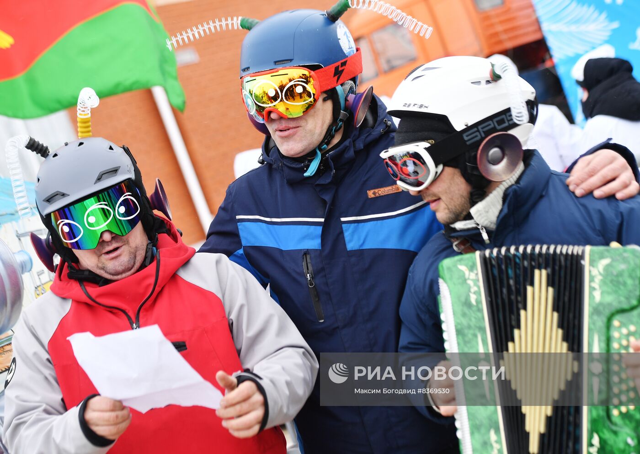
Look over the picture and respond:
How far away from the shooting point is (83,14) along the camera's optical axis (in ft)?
14.5

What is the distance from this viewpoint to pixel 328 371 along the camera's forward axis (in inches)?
99.3

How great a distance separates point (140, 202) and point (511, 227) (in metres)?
1.51

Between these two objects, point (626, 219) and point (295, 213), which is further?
point (295, 213)

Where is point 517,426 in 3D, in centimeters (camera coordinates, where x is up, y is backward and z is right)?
(-68, -191, 67)

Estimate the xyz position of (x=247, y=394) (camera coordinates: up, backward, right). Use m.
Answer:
(-0.57, -1.91, -0.25)

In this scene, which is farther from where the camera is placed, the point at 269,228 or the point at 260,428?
the point at 269,228

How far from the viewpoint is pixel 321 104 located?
2.65 m

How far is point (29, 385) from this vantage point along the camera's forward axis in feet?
6.98

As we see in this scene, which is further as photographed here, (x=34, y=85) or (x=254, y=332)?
(x=34, y=85)

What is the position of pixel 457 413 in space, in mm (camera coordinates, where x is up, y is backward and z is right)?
(-655, -1986, 484)

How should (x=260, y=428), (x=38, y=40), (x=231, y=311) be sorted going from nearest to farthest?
(x=260, y=428), (x=231, y=311), (x=38, y=40)

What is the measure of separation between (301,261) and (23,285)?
1.87 m

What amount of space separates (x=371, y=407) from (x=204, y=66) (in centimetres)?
415

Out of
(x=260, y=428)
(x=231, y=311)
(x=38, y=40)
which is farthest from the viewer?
(x=38, y=40)

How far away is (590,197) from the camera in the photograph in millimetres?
2098

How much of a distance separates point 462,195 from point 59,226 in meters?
1.60

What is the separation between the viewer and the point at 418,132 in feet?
7.27

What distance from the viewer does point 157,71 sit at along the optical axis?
4.52 m

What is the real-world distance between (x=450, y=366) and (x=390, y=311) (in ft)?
1.55

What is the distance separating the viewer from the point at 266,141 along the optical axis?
9.46ft

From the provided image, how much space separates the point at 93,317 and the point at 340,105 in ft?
4.73

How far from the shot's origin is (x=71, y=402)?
2141mm
